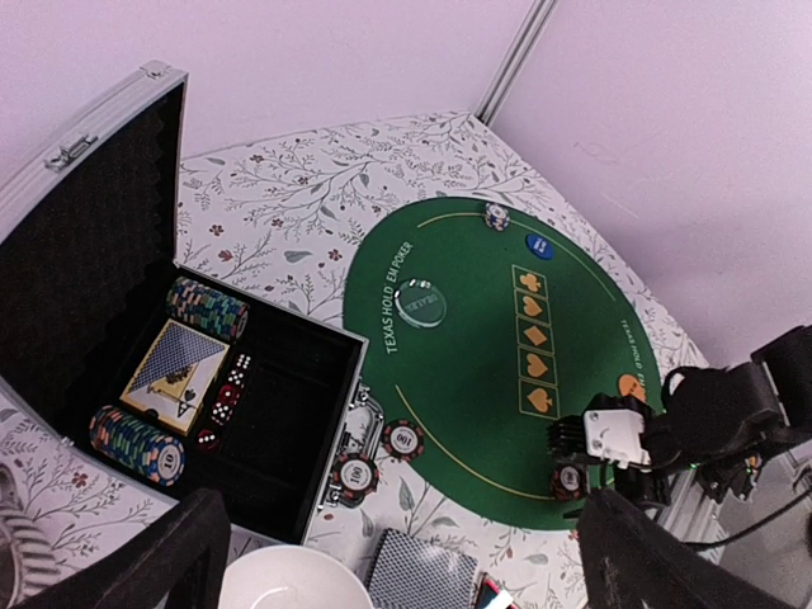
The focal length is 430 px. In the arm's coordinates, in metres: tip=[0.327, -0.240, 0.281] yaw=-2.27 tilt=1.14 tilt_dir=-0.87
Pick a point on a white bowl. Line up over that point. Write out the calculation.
White bowl: at (277, 576)
Spot straight below the gripper: (296, 557)
Gap right in the picture ≈ -0.010 m
Gap up in the picture ≈ -0.015 m
Picture right, in the arm's axes = (cos(yaw), sin(yaw)) = (cos(-2.27), sin(-2.27)) = (-0.644, -0.765)
Picture up, in the arm's axes = (-sin(yaw), cos(yaw)) = (0.765, -0.644)
Move = gap right × picture right + gap up × picture up = -0.010 × (-0.644, -0.765) + (-0.015) × (0.765, -0.644) = (-0.005, 0.017) m
New position = tip + move = (0.327, -0.240) + (-0.005, 0.017) = (0.322, -0.223) m
Length of the move = √((-0.005)² + 0.017²) = 0.018 m
Lined up to begin with (within 0.02 m)? 0.018 < 0.02, so yes
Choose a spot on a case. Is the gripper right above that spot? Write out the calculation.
Case: at (89, 272)
Spot straight below the gripper: (296, 557)
Gap right in the picture ≈ -0.175 m
Gap up in the picture ≈ 0.146 m
Picture right, in the arm's axes = (cos(yaw), sin(yaw)) = (cos(-2.27), sin(-2.27)) = (-0.644, -0.765)
Picture up, in the arm's axes = (-sin(yaw), cos(yaw)) = (0.765, -0.644)
Move = gap right × picture right + gap up × picture up = -0.175 × (-0.644, -0.765) + 0.146 × (0.765, -0.644) = (0.224, 0.040) m
New position = tip + move = (0.327, -0.240) + (0.224, 0.040) = (0.551, -0.200) m
Length of the move = √(0.224² + 0.040²) = 0.228 m
Lined up (within 0.02 m)? 0.228 ≥ 0.02, so no
